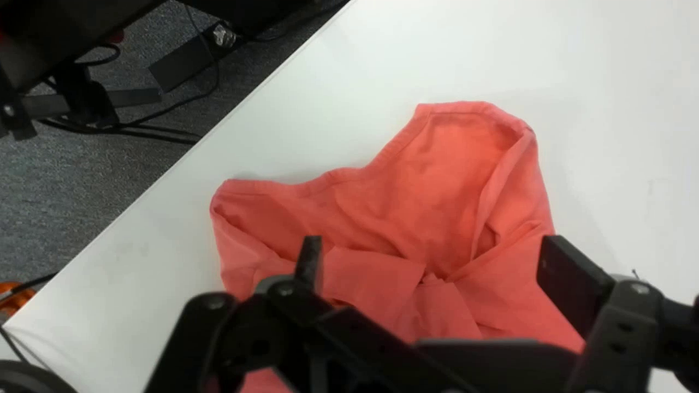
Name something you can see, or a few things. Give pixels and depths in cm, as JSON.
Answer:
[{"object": "shirt", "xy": [404, 201], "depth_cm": 35.3}]

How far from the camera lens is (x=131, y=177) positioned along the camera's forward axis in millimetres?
1134

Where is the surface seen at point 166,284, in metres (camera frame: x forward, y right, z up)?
(0.388, -0.179, -0.084)

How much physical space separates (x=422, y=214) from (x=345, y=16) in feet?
0.575

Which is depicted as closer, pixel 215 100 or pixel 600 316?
pixel 600 316

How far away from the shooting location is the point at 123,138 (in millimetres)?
1104

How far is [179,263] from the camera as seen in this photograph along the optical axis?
0.381m

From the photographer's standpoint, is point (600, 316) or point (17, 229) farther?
point (17, 229)

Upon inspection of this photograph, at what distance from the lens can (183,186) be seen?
355 mm

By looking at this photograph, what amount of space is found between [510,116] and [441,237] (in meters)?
0.117

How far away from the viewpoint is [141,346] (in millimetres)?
412

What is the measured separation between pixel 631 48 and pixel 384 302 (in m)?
0.278

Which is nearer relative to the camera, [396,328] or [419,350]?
[419,350]

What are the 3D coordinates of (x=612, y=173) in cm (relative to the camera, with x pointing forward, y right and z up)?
(34.3, 22.3, 2.0)

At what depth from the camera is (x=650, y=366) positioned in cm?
8.2

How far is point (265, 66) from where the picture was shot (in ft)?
3.400

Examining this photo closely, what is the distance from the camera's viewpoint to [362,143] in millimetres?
341

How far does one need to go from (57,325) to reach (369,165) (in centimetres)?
35.4
